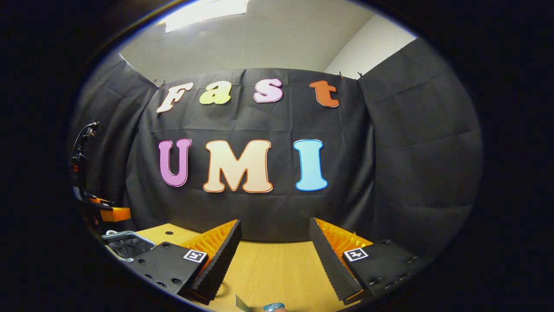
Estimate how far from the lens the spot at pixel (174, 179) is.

65.1 cm

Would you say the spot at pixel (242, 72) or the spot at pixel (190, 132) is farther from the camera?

the spot at pixel (242, 72)

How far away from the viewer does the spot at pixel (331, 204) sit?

69.8 cm

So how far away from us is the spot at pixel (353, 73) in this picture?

112.4 cm

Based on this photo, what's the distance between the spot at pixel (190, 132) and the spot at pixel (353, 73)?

175.5 cm

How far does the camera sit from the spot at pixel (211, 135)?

73.0 cm

